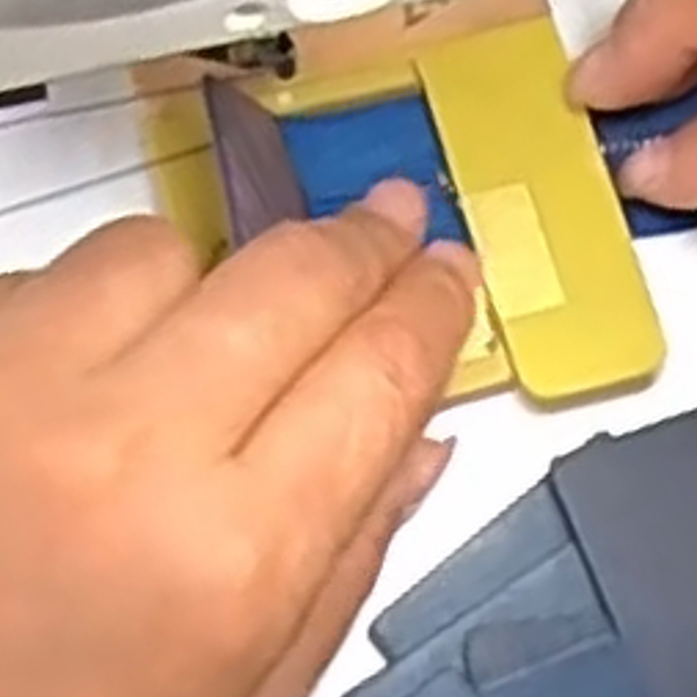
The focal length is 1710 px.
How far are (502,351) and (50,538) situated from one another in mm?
96

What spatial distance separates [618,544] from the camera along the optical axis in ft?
0.875

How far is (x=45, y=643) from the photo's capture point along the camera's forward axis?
0.200 metres

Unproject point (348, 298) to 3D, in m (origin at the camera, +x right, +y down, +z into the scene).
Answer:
(0.000, -0.007, 0.236)

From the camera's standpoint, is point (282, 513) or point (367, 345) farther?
point (367, 345)

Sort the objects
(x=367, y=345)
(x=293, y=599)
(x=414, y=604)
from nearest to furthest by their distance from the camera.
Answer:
(x=293, y=599) → (x=367, y=345) → (x=414, y=604)

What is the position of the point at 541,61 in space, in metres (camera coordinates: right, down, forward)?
(0.032, -0.048, 0.289)

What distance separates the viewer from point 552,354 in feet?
0.895

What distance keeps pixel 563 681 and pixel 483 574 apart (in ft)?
0.070

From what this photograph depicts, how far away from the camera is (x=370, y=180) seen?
0.930 feet

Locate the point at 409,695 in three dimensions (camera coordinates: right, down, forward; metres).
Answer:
(0.009, 0.053, 0.259)

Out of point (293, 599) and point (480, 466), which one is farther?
point (480, 466)

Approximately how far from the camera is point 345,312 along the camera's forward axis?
23.4cm

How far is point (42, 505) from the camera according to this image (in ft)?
0.659

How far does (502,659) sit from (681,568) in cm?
3.2

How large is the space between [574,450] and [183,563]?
9.2cm

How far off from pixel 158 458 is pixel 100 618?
0.021 m

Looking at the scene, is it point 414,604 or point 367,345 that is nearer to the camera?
point 367,345

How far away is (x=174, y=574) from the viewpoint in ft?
0.658

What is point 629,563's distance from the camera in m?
0.265

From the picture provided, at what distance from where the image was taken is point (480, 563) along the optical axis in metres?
0.266

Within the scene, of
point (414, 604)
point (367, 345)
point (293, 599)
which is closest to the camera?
point (293, 599)

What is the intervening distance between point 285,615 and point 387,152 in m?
0.101
